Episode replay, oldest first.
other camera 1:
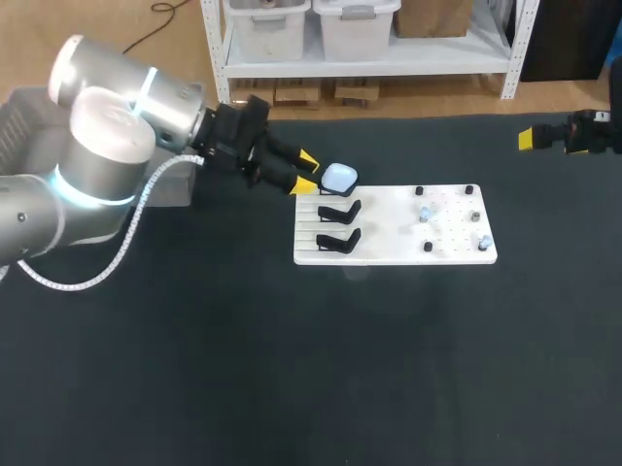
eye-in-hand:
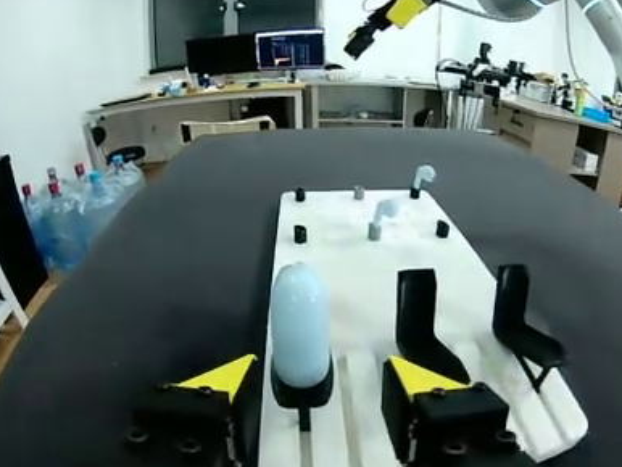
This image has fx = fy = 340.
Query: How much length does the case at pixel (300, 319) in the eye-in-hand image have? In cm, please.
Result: Probably 5.1 cm.
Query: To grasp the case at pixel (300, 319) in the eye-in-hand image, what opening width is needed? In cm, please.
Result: About 2.3 cm, judging by the image.
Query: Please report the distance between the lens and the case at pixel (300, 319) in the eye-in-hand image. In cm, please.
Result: It's 12.5 cm away.
